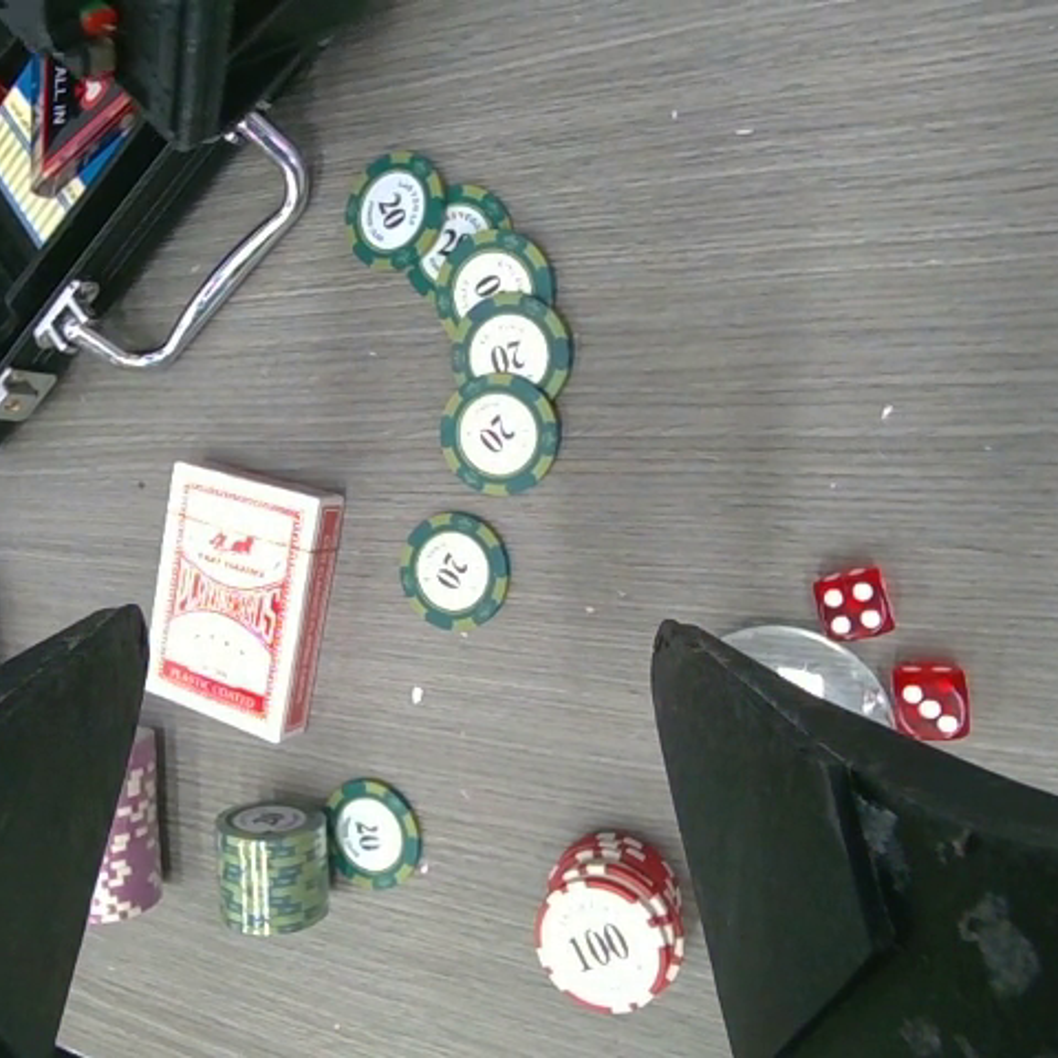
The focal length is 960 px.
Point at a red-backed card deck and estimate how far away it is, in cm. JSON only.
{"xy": [245, 598], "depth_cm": 34.5}
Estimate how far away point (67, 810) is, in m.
0.12
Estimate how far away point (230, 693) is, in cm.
35.0
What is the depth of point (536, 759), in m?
0.32
